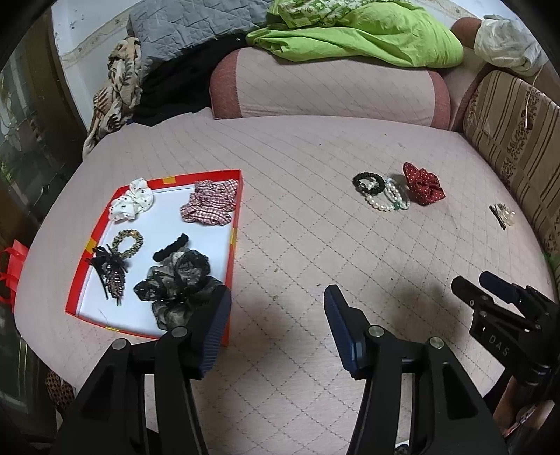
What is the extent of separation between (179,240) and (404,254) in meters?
0.29

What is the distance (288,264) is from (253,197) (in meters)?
0.13

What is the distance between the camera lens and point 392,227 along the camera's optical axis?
0.941ft

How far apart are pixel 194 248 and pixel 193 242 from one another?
0.01 m

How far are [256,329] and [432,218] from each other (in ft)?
1.04

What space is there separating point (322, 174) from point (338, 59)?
41.4cm

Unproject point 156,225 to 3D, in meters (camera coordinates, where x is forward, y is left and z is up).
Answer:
(0.300, 0.192, 0.014)

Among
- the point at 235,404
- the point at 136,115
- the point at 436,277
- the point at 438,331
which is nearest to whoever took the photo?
the point at 235,404

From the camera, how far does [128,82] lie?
1.575ft

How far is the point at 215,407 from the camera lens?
0.16 m

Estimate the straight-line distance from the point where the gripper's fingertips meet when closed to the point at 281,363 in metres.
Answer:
0.11

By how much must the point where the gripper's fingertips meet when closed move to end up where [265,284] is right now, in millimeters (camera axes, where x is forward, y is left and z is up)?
(114, 15, -24)

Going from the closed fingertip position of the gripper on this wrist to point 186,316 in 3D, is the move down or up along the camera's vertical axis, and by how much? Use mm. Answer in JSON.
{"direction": "down", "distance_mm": 48}

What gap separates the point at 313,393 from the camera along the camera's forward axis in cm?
16.7

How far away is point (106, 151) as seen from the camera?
1.694ft

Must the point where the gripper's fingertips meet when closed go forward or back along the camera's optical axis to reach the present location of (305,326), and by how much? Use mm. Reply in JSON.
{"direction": "forward", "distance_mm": 81}

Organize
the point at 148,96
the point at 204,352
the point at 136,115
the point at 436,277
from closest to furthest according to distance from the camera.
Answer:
the point at 204,352
the point at 436,277
the point at 148,96
the point at 136,115

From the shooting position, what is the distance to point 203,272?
0.21 meters

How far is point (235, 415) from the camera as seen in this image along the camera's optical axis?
156mm

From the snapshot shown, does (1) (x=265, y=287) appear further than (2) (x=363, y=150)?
No

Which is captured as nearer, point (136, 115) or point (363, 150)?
point (363, 150)

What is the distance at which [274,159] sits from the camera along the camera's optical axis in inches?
15.60

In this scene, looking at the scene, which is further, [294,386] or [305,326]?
[305,326]

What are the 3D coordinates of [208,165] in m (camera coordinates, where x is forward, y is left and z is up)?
(0.399, 0.140, 0.137)

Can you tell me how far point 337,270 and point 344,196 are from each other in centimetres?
13.5

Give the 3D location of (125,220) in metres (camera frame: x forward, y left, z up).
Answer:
(0.311, 0.271, 0.024)

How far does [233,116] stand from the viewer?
56.9 centimetres
